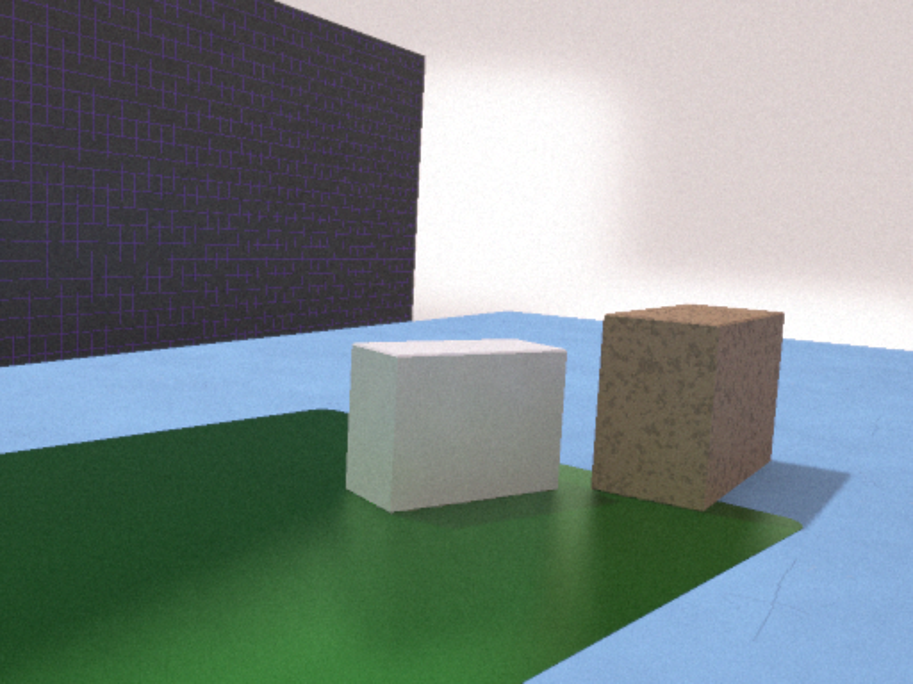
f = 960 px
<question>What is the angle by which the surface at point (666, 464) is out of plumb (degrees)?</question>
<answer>0 degrees</answer>
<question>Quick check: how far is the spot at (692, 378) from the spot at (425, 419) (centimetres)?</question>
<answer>10 cm</answer>
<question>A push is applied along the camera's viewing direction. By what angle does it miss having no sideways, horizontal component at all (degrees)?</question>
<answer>83 degrees</answer>
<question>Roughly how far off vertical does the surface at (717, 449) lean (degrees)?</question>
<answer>0 degrees</answer>
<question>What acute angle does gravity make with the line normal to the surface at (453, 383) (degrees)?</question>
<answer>90 degrees</answer>
